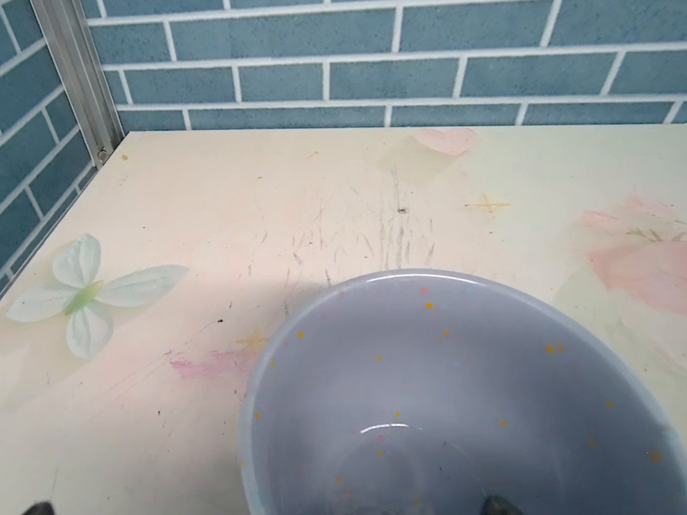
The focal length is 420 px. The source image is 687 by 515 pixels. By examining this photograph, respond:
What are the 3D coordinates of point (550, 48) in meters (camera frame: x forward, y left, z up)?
(0.422, -0.175, 0.171)

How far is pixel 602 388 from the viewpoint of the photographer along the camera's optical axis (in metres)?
0.142

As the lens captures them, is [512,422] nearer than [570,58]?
Yes

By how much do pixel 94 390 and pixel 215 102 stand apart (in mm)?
328

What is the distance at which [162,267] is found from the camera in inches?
11.08

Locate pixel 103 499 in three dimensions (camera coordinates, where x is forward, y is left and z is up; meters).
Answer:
(0.173, 0.110, -0.104)

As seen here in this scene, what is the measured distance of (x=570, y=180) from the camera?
363mm

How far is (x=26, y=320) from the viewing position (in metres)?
0.243

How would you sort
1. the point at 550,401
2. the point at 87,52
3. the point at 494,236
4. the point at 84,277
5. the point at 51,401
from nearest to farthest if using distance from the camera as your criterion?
the point at 550,401, the point at 51,401, the point at 84,277, the point at 494,236, the point at 87,52

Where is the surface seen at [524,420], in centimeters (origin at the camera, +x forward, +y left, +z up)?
(16.5, -6.2, -5.5)

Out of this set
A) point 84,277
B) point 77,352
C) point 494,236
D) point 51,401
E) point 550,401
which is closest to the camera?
point 550,401

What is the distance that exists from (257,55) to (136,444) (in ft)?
1.175

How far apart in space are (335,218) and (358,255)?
0.042 meters

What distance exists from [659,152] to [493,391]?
0.315m

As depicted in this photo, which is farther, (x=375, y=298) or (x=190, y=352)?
(x=190, y=352)

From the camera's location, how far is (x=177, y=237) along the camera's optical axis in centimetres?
30.6

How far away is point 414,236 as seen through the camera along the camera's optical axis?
312mm

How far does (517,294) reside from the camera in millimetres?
160

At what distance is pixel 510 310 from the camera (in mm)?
160

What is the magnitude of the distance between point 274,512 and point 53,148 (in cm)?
41.9

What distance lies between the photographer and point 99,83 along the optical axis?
1.379 ft

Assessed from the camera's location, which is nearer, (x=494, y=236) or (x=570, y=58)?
(x=494, y=236)

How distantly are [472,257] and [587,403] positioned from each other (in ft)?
0.518
